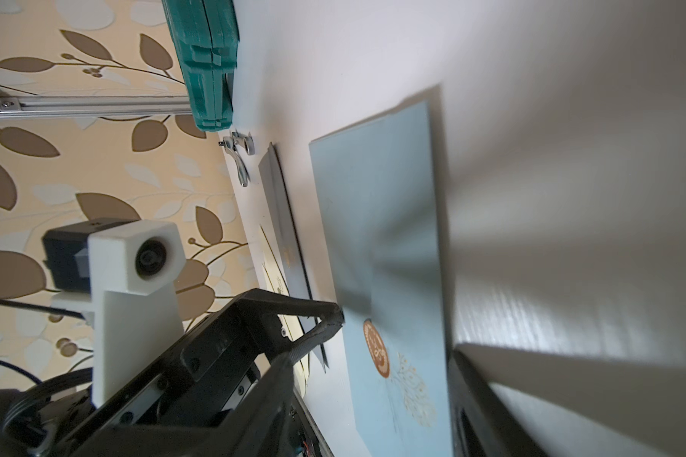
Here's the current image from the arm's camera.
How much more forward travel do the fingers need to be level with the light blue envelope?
Approximately 0.043 metres

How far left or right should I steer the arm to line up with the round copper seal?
0.004 metres to the right

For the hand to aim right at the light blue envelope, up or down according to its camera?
Up

